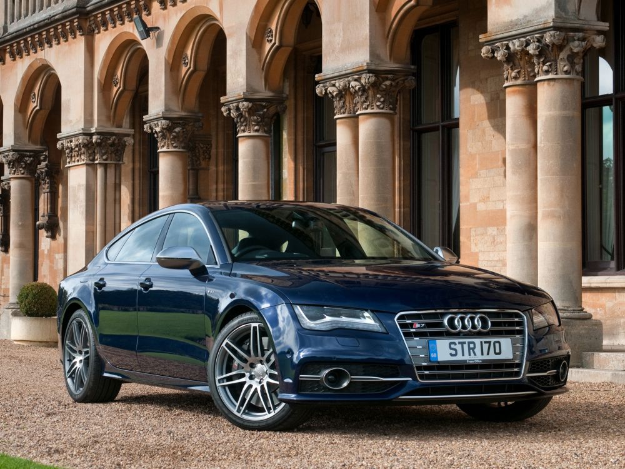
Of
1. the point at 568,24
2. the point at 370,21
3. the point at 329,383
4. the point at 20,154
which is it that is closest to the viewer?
the point at 329,383

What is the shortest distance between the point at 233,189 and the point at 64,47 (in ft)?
15.3

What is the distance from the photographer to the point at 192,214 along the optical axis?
755 centimetres

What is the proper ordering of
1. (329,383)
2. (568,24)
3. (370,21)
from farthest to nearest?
(370,21) > (568,24) > (329,383)

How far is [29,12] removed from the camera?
25.5 meters

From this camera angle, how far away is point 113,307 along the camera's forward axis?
7914mm

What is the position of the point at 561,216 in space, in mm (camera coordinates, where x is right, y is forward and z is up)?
(2612, 11969, 187)

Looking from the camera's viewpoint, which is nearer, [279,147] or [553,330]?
[553,330]

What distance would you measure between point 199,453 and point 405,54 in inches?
414

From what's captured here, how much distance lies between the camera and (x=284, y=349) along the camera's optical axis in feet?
19.9

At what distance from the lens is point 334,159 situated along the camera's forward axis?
2164cm

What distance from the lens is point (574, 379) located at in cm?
1087

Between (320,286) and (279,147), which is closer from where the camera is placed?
(320,286)

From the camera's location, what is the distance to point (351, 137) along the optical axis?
624 inches

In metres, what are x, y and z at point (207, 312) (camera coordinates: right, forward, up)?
(-0.63, 6.80, -0.46)

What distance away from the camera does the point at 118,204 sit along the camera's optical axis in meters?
23.4

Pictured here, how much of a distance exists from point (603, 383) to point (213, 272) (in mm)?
4759

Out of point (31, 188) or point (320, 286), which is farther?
point (31, 188)

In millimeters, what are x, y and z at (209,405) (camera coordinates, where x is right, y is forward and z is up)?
(-716, 7949, -1191)

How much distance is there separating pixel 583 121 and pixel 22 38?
46.7ft

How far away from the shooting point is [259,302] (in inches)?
248

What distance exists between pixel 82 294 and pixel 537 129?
599 centimetres

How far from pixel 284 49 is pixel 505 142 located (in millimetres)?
3841
